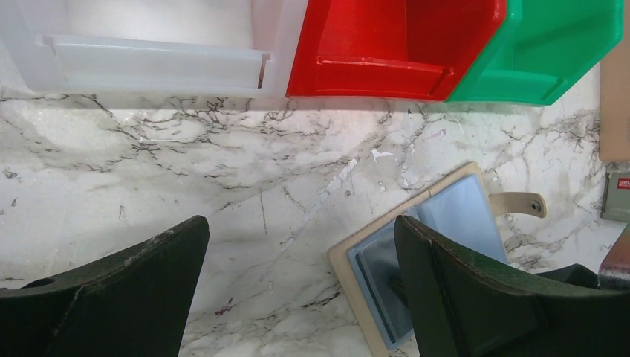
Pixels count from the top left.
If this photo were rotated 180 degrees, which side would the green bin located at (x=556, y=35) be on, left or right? left
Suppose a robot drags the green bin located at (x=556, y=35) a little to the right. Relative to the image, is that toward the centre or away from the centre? away from the centre
